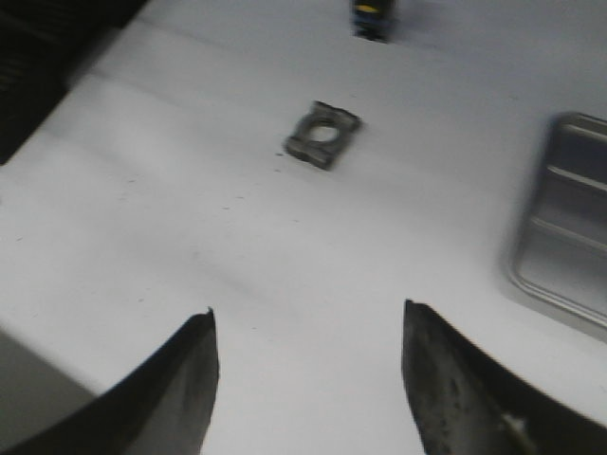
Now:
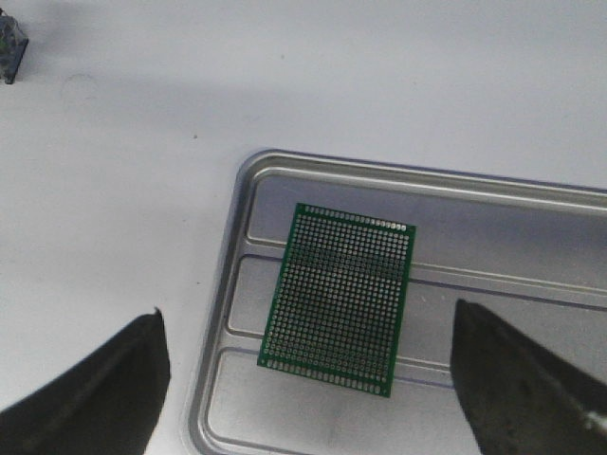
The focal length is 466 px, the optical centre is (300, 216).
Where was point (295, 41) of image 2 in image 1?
[595, 50]
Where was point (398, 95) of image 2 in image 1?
out of view
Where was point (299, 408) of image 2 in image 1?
[583, 277]
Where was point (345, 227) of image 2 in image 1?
out of view
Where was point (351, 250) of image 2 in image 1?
out of view
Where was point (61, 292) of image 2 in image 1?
[412, 172]
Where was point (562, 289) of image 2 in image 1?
out of view
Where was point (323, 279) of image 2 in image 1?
out of view
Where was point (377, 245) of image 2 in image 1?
out of view
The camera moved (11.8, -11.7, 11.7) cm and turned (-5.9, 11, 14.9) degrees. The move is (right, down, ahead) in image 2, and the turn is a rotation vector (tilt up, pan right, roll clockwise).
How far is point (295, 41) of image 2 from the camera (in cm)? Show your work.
In image 1: (595, 50)
Lens distortion: small
Corrected for the turn = (595, 50) rotated by (5.9, -11, -14.9) degrees = (439, -46)
Disparity in x = 439 - 295 = 144 px
Pixels from centre = 439 - 300 = 139 px
Depth = (focal length * move right - pixels from centre * move ahead) / disparity = (466 * 11.8 - 139 * 11.7) / 144 = (5498.8 - 1626.3) / 144 = 3872.5 / 144 = 26.9 cm
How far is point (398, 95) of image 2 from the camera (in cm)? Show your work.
In image 1: out of view, so can't triangulate
Depth by eye ~ 26.0 cm
